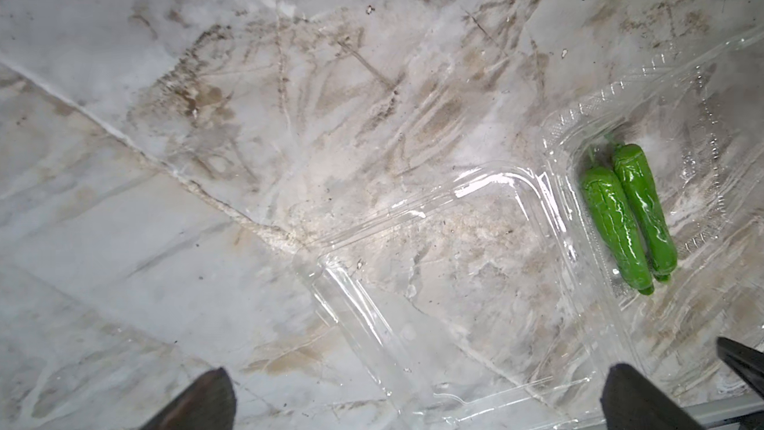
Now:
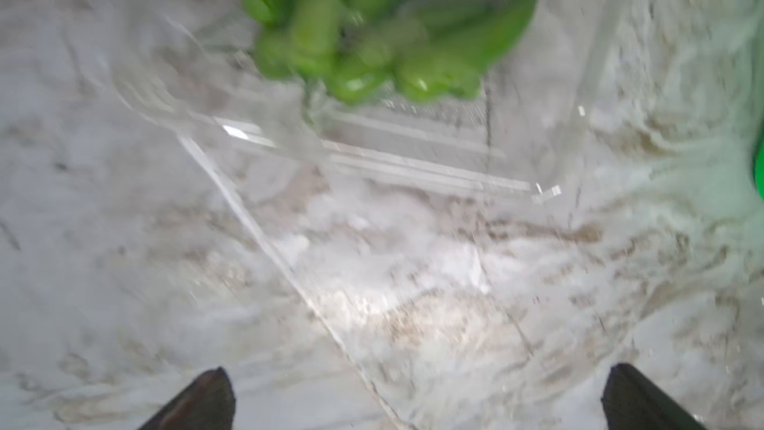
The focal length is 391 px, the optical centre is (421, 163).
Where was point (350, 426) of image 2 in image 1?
[195, 247]
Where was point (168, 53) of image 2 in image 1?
out of view
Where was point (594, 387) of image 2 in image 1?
[501, 122]
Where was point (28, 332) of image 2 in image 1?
out of view
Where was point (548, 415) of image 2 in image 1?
[452, 174]
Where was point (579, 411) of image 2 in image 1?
[493, 159]
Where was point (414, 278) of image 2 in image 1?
[179, 19]
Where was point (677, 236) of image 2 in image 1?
out of view
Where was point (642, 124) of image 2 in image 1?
out of view
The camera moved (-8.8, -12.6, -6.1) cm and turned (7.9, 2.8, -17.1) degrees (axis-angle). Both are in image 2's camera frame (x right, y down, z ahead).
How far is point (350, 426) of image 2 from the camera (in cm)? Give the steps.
Match in image 1: (195, 247)
Lens distortion: small, but non-square pixels can throw off triangulation
Depth by eye ≈ 24.6 cm
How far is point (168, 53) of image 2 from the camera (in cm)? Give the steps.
Match in image 1: out of view, so can't triangulate
Depth by eye ≈ 18.1 cm
